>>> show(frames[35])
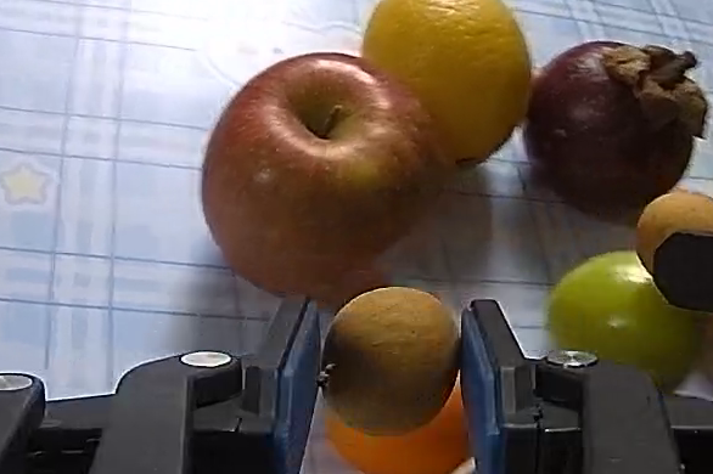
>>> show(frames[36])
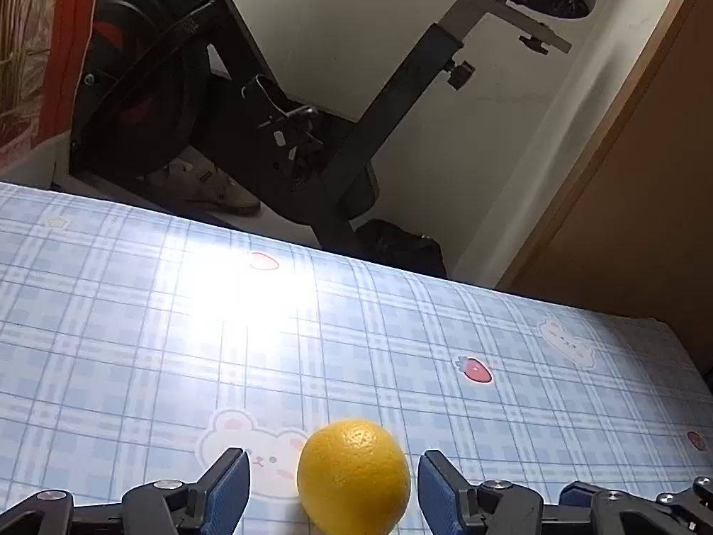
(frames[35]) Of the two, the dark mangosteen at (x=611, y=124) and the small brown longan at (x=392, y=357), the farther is the dark mangosteen.
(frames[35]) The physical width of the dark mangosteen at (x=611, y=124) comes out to 5.5 cm.
